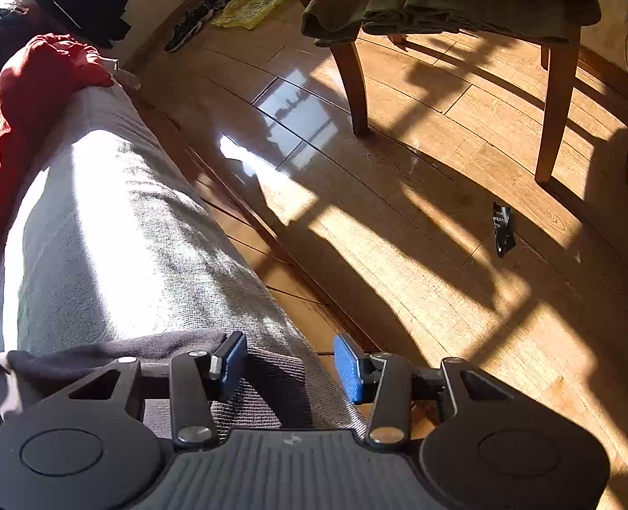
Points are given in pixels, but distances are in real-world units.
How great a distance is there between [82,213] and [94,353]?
0.15 metres

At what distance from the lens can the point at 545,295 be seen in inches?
19.35

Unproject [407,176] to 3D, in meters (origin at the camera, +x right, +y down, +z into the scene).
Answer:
(0.205, -0.172, 0.681)

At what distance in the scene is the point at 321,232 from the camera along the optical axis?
29.08 inches

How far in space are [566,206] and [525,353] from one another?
301mm

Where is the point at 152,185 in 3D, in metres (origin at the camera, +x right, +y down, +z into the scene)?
(-0.154, -0.068, 0.282)

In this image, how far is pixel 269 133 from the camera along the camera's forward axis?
90.4 centimetres

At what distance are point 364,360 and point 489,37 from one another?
98.6cm

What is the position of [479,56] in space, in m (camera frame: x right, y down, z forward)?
(0.452, -0.529, 0.668)

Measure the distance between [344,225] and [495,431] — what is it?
2.210 feet

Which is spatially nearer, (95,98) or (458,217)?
(95,98)

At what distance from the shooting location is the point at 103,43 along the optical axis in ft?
4.20

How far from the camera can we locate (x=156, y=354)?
0.525 ft

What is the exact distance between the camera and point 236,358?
10.8 cm

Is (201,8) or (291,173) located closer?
(291,173)

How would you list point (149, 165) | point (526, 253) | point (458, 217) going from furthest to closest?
1. point (458, 217)
2. point (526, 253)
3. point (149, 165)

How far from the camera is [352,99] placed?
2.079 feet

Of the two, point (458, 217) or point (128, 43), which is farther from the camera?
point (128, 43)

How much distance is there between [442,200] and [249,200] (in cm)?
49.7

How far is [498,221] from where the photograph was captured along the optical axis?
0.56 meters

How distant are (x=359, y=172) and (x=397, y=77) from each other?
312 mm

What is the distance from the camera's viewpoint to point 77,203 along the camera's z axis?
0.26m

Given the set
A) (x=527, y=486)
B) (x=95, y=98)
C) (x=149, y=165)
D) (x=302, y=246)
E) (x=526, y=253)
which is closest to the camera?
(x=527, y=486)
